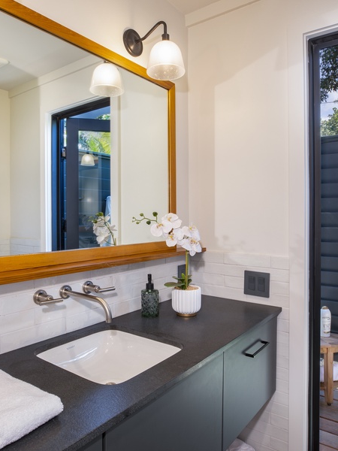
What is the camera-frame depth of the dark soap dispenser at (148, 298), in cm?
154.0
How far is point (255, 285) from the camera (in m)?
1.766
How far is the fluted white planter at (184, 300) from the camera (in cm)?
154.5
